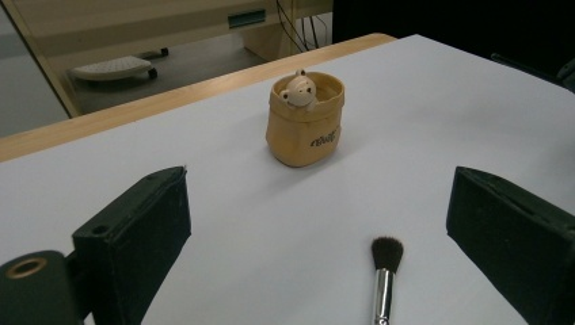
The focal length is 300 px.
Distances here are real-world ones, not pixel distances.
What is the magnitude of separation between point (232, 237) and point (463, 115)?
1.149ft

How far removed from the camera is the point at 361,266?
0.783ft

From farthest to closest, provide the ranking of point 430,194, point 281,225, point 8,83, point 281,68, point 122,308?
1. point 8,83
2. point 281,68
3. point 430,194
4. point 281,225
5. point 122,308

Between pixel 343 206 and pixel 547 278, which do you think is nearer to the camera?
pixel 547 278

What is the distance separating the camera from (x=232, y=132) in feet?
1.232

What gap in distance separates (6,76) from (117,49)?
0.388 meters

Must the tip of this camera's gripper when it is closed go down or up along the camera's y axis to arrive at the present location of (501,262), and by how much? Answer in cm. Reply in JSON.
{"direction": "down", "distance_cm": 1.8}

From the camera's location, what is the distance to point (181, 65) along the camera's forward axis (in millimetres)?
1954

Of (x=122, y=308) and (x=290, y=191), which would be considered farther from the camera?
(x=290, y=191)

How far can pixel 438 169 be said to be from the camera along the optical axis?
323 mm

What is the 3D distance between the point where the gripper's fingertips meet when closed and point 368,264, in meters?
0.157

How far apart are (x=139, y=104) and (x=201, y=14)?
1.103 metres

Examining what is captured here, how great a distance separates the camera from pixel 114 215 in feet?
0.213

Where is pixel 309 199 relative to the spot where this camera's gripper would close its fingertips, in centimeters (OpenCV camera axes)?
(1.2, 2.9, 17.9)

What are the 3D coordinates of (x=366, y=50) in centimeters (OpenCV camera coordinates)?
(15.4, -22.0, 57.7)

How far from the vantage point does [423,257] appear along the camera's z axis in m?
0.244

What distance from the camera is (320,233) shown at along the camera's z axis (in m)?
0.262

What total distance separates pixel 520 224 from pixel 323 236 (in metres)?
0.200

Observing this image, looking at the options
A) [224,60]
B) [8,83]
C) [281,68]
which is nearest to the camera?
[281,68]

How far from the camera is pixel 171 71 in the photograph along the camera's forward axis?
189.7 cm

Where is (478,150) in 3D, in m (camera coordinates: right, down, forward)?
(0.226, -0.014, 0.348)

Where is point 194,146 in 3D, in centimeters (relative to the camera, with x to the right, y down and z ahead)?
(-11.2, -1.9, 35.4)

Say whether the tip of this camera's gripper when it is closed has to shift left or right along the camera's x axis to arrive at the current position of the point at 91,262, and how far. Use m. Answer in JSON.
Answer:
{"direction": "left", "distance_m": 0.049}

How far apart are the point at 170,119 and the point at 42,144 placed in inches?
6.59

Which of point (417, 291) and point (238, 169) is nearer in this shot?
point (417, 291)

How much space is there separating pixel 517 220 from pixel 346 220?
0.208 m

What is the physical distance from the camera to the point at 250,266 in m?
0.239
